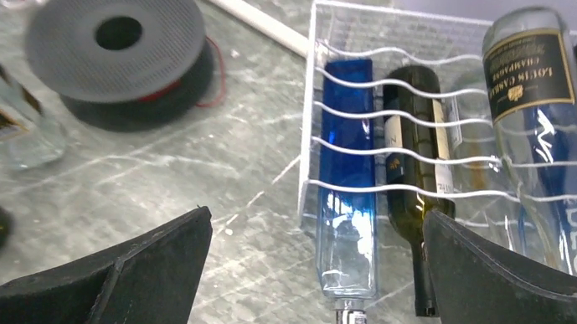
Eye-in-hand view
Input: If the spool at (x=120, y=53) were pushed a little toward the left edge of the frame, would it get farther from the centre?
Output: yes
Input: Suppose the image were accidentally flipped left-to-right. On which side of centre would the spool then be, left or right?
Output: right
